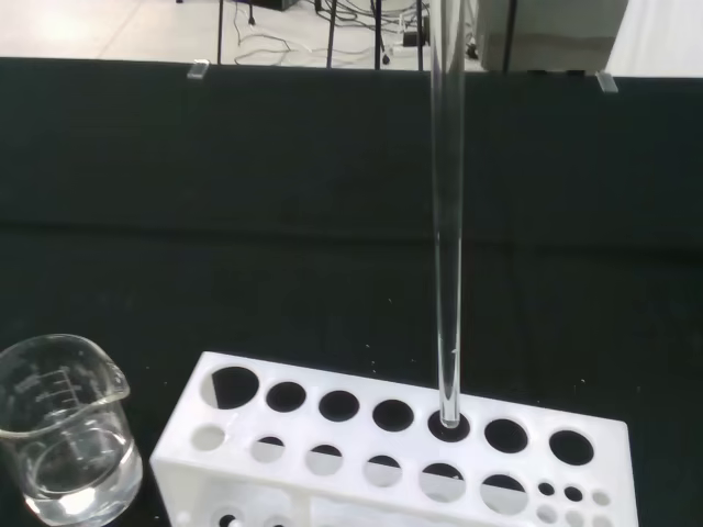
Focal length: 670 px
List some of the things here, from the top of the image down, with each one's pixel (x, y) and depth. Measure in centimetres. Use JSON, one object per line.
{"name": "clear glass beaker", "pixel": [67, 441], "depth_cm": 34.7}
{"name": "white test tube rack", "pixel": [247, 443], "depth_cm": 32.9}

